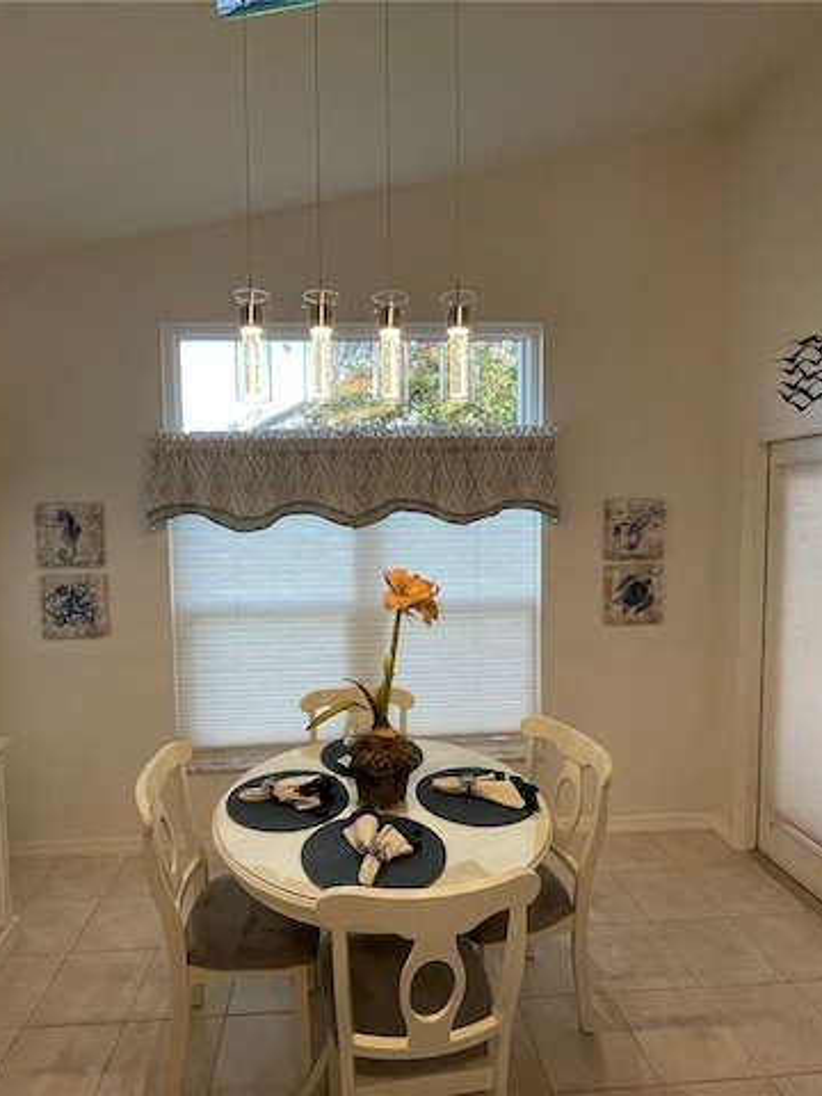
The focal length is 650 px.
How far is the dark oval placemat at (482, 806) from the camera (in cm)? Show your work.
Edge pixels: (416, 797), (538, 797)
Actual size: about 38.0 cm
Size in the image = 538 - 416 = 122 px
Depth = focal length * actual size / size in the image = 650 * 38.0 / 122 = 202.5 cm
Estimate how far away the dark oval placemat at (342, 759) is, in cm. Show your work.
Edge pixels: (319, 758), (423, 758)
Actual size: about 39.0 cm
Size in the image = 423 - 319 = 104 px
Depth = focal length * actual size / size in the image = 650 * 39.0 / 104 = 243.8 cm
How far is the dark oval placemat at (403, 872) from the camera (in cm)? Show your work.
Edge pixels: (300, 852), (446, 851)
Actual size: about 38.7 cm
Size in the image = sqrt((446 - 300)^2 + (852 - 851)^2) = 146 px
Depth = focal length * actual size / size in the image = 650 * 38.7 / 146 = 172.3 cm
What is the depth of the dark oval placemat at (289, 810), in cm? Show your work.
Edge pixels: (225, 806), (350, 798)
Actual size: about 38.0 cm
Size in the image = sqrt((350 - 225)^2 + (806 - 798)^2) = 125 px
Depth = focal length * actual size / size in the image = 650 * 38.0 / 125 = 197.6 cm
